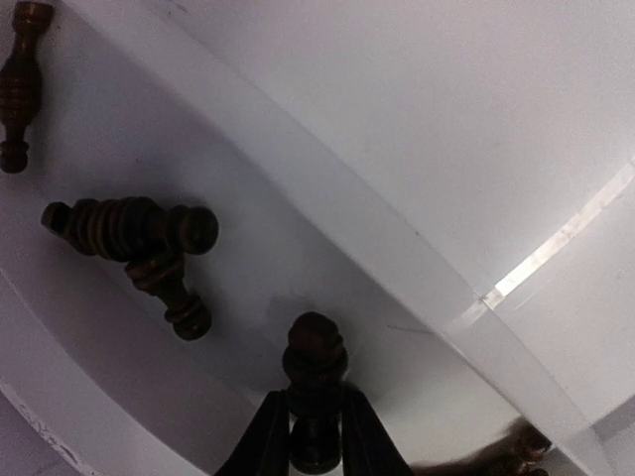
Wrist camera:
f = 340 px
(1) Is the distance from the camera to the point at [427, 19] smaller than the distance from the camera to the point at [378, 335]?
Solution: Yes
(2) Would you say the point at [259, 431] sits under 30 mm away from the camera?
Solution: No
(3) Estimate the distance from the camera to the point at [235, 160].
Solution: 74 mm
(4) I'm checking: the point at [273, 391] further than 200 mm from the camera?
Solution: No
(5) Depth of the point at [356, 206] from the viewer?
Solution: 71 mm
